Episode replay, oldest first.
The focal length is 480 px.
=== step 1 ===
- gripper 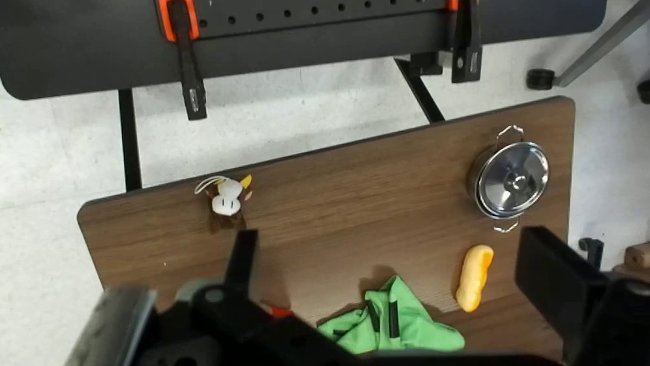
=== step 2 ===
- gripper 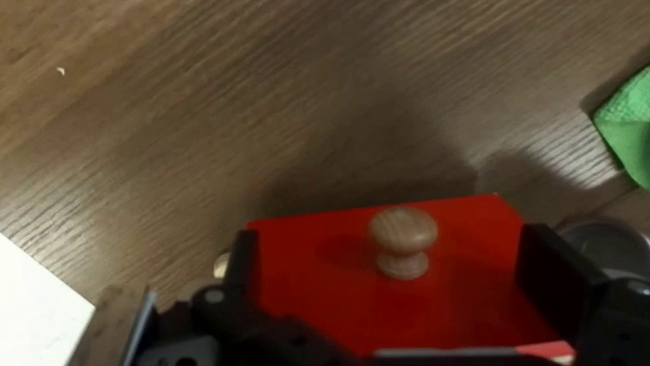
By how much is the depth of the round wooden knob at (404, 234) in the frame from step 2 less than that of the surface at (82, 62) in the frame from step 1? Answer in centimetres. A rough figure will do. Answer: 26 centimetres.
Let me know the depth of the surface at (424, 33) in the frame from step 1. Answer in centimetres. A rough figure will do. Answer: 48 centimetres.
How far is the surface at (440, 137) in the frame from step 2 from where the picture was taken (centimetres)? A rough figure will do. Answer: 21 centimetres.
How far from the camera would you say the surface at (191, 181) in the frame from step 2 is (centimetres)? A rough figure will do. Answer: 21 centimetres.
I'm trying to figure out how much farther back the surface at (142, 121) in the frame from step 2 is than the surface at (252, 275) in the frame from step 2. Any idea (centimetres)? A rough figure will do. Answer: 7 centimetres.
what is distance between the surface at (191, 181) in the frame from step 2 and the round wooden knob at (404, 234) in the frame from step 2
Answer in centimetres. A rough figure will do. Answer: 10 centimetres.
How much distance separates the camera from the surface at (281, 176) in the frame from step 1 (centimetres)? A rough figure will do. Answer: 57 centimetres.
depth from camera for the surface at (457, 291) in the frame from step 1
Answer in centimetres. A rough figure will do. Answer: 67 centimetres.
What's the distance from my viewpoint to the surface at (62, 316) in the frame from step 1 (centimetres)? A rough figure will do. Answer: 131 centimetres.
